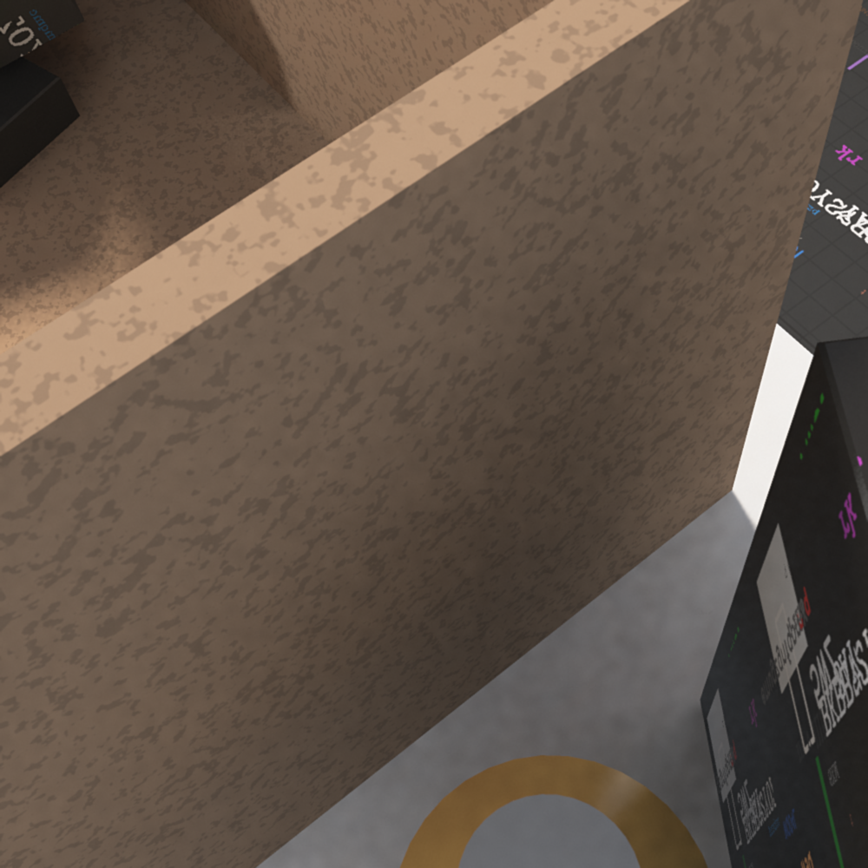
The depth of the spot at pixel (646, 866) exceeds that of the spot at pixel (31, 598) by 3.9 cm.
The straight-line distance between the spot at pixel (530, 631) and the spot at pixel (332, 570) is 12.6 cm.
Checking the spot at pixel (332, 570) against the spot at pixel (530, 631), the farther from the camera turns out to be the spot at pixel (530, 631).
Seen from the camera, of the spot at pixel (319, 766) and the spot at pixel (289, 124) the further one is the spot at pixel (289, 124).
